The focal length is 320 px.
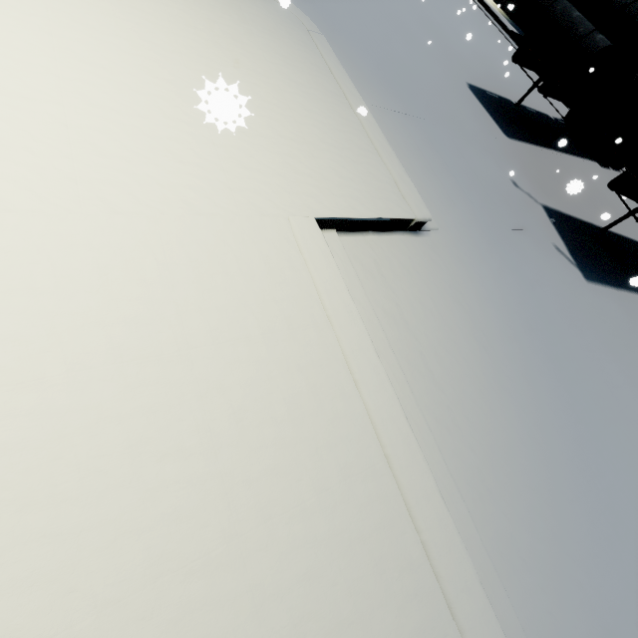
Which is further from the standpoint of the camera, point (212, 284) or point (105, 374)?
point (212, 284)

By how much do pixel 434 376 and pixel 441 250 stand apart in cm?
214

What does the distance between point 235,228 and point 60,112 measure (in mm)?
1741

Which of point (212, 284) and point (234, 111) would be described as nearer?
point (234, 111)

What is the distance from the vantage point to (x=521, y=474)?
349 centimetres

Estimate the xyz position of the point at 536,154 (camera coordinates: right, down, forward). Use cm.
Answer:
(636, -482, 931)

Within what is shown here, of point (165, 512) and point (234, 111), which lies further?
point (165, 512)

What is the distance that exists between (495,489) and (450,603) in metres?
1.33

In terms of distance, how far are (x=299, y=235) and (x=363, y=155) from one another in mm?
2159

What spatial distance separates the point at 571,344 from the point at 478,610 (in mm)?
4473

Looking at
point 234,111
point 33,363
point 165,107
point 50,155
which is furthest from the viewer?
point 165,107

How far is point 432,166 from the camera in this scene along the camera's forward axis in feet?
19.6

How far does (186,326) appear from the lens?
2375mm

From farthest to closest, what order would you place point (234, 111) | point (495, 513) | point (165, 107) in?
point (165, 107) > point (495, 513) > point (234, 111)

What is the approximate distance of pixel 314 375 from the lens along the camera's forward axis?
2.65m

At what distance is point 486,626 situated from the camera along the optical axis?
7.47ft

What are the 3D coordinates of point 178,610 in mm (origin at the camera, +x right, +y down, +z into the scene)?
(-737, 1535, 1680)

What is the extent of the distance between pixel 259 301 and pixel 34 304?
4.88 feet

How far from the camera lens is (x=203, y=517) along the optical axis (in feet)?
6.23

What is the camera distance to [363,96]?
20.0 feet

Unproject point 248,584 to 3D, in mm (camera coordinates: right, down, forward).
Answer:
(-407, 1538, 1847)

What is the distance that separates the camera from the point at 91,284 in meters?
2.22

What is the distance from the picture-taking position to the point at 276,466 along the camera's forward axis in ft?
7.25
